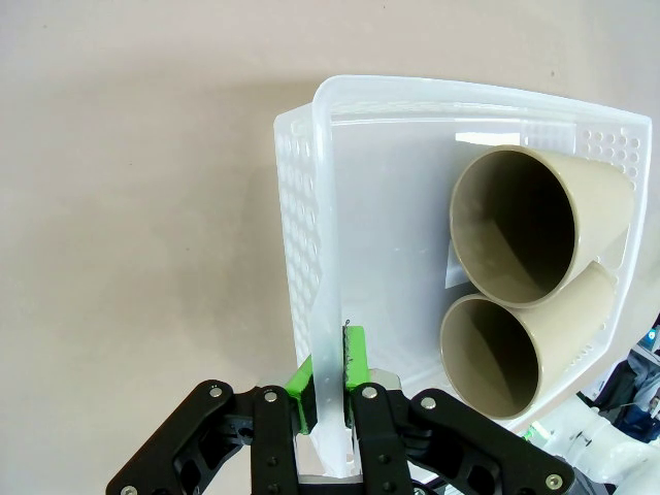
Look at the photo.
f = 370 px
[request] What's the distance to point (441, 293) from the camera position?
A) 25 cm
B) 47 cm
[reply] A
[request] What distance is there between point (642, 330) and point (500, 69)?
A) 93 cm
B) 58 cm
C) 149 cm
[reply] B
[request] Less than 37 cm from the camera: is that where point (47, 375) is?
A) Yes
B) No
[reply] A
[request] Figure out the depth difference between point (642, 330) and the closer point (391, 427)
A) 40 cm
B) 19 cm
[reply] A
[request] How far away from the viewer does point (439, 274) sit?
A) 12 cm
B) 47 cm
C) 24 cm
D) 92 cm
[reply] C
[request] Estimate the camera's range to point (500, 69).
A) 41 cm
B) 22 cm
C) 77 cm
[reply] B
